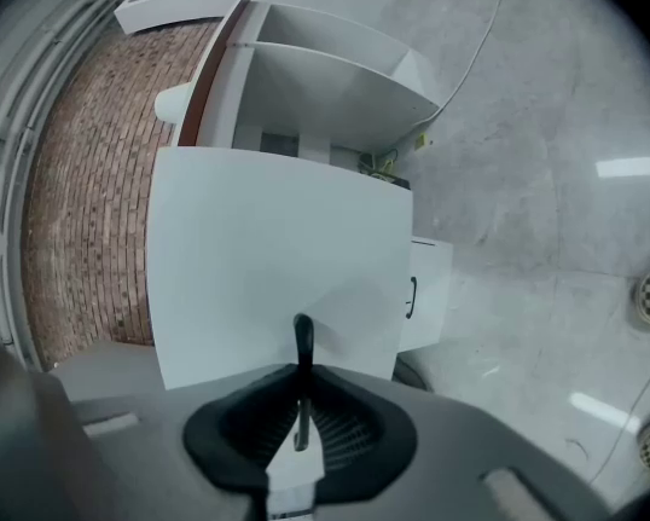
**Estimate the camera's range to point (439, 340). In centimetres, please. No need to be exact. Return JSON.**
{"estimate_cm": 55}

**Tell me the distance from the viewpoint to point (430, 208). In centimetres, please. No need to be exact. Return JSON.**
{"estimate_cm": 64}

**Give me the range from the camera to point (324, 132). In centimetres, please. No need to be exact. Return JSON.**
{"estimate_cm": 78}

**In three-dimensional space, how far apart are point (410, 375) and point (424, 285), in centimetres? No need to be exact. Return JSON.**
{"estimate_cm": 41}

**Nearer to camera: point (410, 375), or point (451, 363)? Return JSON.**
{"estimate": "point (451, 363)"}

**I'm wondering how far point (430, 208) is from point (451, 363). In centimetres, please. No need to be exact. Return JSON.**
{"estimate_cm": 54}

